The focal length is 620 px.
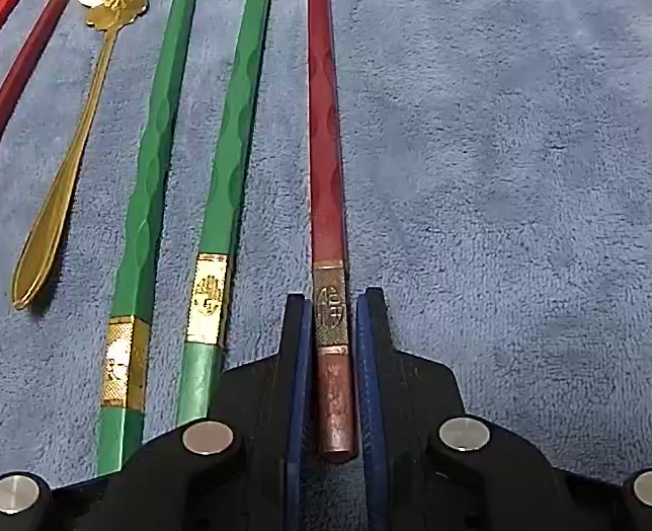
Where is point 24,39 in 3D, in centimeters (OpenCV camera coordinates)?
(-10.3, -7.3, 18.5)

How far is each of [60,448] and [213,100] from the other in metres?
0.10

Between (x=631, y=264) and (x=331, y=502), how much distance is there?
76 mm

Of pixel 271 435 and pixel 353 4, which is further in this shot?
pixel 353 4

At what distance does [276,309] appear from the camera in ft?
0.43

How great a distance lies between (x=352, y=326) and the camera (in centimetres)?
12.7

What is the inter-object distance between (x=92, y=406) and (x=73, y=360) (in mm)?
12

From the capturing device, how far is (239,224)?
5.53 inches

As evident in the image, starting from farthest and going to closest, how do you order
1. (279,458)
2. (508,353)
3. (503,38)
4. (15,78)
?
(15,78) → (503,38) → (508,353) → (279,458)

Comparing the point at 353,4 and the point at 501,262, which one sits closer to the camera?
the point at 501,262

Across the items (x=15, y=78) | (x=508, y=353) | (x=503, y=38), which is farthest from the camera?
(x=15, y=78)

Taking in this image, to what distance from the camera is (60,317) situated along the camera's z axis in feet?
0.46

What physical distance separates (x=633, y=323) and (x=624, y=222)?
0.02 meters

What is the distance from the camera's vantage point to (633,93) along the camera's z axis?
0.14m

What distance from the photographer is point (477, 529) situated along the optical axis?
0.07 m

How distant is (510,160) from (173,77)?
9.1 cm

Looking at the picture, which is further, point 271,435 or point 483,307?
point 483,307

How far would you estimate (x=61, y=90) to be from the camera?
0.17m

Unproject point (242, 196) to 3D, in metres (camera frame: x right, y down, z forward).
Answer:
(-0.019, -0.016, 0.144)

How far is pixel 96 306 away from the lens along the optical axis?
13.9 centimetres

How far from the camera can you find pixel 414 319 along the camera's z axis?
0.410 feet

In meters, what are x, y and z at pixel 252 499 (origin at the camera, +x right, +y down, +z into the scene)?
(-0.009, 0.028, 0.072)

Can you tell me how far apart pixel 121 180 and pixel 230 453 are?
0.10 m
